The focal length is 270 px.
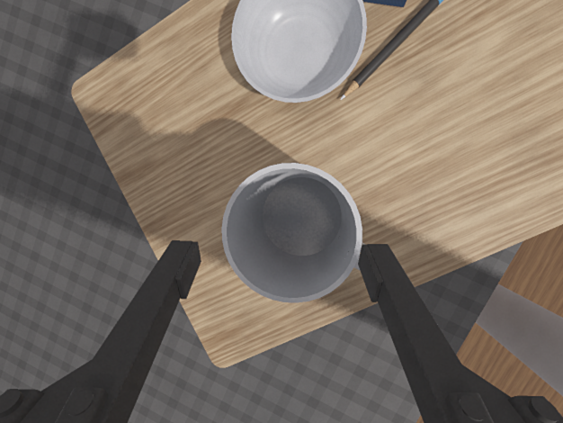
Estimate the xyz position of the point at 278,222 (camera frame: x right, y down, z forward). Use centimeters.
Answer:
(-0.3, 1.1, 25.6)

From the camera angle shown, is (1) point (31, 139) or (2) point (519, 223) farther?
(1) point (31, 139)

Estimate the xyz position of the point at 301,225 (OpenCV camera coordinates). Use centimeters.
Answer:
(2.0, 1.3, 25.3)

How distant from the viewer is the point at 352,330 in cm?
25.8

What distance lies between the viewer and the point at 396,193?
0.24 metres

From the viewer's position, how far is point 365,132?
24.2cm

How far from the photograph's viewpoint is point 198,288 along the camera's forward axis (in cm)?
27.7

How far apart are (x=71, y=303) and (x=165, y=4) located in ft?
1.09

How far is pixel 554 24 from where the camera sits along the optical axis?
21.5cm

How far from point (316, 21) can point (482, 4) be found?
5.40 inches

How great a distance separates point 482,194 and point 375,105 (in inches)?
4.81

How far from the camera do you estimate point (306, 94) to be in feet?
0.75

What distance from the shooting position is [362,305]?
25.4 centimetres

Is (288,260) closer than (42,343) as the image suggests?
Yes

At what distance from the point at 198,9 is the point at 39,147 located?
0.22 meters

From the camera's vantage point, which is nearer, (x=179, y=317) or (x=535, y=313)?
(x=179, y=317)

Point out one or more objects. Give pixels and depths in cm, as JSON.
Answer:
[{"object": "bowl", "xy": [298, 44], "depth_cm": 24.0}, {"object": "pen", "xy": [394, 44], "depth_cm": 22.5}, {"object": "mug", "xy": [291, 232], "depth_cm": 25.5}]

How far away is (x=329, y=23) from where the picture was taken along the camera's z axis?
23.3cm
